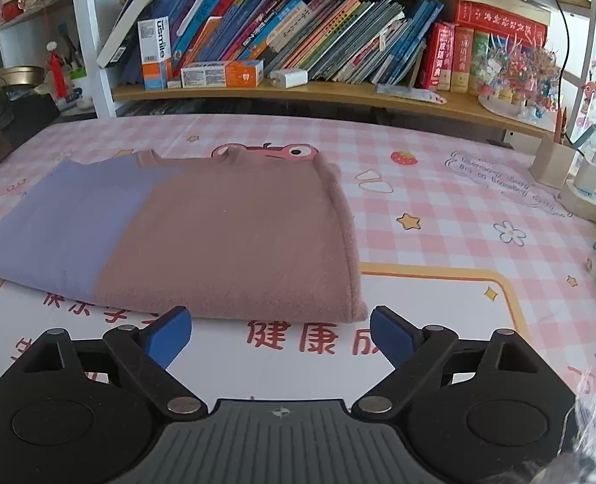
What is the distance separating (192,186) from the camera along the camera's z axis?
1.085 feet

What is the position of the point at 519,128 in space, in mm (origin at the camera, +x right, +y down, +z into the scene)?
(406, -202, 467)

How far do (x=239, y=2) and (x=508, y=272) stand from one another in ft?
1.902

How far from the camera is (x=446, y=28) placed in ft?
1.425

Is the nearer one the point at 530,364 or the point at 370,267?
the point at 530,364

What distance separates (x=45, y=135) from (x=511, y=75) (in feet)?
3.045

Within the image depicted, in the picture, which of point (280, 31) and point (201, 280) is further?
point (280, 31)

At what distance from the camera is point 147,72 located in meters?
0.509

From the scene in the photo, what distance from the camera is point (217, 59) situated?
1.751 ft

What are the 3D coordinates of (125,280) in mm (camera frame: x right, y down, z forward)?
(-140, 32, 238)

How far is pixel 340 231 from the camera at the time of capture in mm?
280

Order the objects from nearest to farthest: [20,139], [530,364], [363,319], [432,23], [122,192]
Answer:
[530,364] < [363,319] < [122,192] < [432,23] < [20,139]

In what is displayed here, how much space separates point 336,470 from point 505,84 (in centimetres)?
62.5

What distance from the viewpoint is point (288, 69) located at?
0.516 metres

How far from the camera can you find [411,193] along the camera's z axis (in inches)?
13.95

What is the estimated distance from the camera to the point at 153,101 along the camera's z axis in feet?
2.057

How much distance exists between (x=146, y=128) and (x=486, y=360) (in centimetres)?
56.4

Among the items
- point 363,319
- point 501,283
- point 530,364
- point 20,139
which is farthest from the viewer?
point 20,139

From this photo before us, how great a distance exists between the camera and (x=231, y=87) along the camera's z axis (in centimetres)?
51.7

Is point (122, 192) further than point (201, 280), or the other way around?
point (122, 192)

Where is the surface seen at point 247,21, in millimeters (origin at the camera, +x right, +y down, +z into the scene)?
(-85, -391, 478)

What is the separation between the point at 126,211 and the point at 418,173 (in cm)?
34.6

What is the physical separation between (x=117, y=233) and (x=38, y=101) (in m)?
0.602
